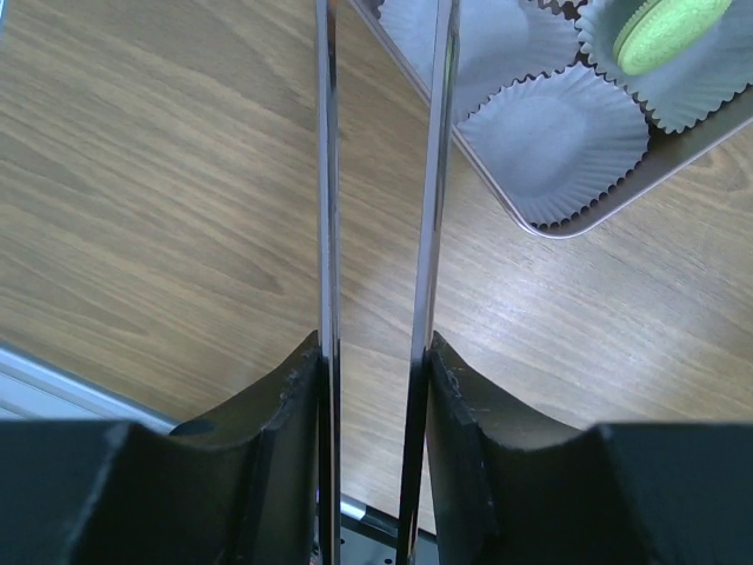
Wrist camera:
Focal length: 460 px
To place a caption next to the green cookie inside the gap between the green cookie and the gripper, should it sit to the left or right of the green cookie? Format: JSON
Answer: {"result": "left"}
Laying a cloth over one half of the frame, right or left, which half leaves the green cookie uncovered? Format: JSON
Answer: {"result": "left"}
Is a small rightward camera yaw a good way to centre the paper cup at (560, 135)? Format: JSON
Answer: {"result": "yes"}
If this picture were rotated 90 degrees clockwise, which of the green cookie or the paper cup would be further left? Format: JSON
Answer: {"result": "the paper cup"}
